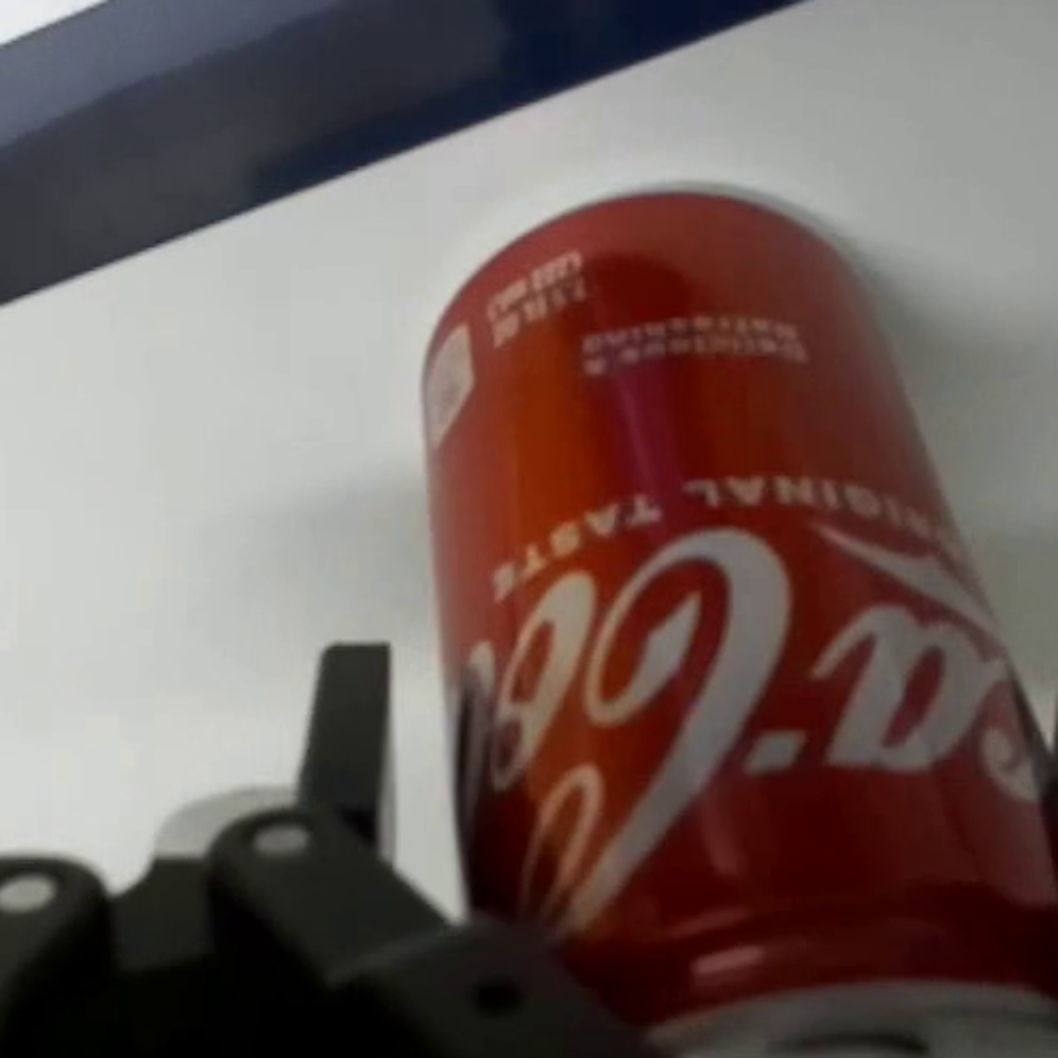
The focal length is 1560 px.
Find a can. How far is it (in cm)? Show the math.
Location: (704, 474)
Edges: (454, 778), (975, 575)
Apparent span = sqrt((975 - 454)^2 + (778 - 575)^2) = 559 px
Physical span ≈ 5.4 cm
Distance = focal length * physical span / apparent span = 1560 * 5.4 / 559 = 15.1 cm
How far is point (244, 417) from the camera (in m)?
0.200
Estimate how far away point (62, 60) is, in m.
0.223
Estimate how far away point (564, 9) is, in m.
0.178
